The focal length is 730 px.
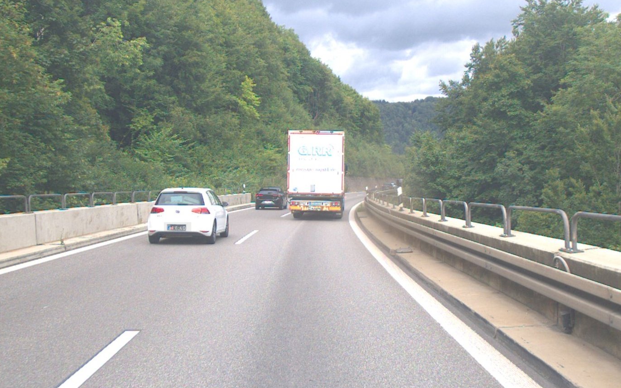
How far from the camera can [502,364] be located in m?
6.45

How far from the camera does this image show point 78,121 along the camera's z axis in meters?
26.9

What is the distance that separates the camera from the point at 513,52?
62.2 metres

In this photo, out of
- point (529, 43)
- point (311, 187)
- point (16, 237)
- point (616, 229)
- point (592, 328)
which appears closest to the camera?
point (592, 328)

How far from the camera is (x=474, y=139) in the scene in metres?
56.9

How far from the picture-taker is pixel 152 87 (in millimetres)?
64385

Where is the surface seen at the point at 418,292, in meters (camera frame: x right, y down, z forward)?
(1.57, 1.37, 10.74)

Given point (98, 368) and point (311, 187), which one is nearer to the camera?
point (98, 368)

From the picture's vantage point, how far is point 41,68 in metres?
24.2

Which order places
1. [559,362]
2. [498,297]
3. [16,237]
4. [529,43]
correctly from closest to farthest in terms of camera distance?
[559,362], [498,297], [16,237], [529,43]

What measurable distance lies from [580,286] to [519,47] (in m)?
51.9

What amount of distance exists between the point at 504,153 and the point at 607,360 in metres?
44.5

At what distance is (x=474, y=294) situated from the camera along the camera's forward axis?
9.79 m

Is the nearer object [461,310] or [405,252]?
[461,310]

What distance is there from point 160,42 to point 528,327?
62749 mm

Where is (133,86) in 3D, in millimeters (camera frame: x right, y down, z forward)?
(-15157, -8765, 62551)

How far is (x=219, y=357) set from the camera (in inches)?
259

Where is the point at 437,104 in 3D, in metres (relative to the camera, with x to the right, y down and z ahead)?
(13.65, -9.12, 78.66)

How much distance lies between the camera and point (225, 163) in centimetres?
7120

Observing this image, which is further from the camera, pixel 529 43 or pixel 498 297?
pixel 529 43

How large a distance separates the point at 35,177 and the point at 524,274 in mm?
16883

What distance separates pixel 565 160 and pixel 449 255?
33.8m

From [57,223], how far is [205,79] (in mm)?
54430
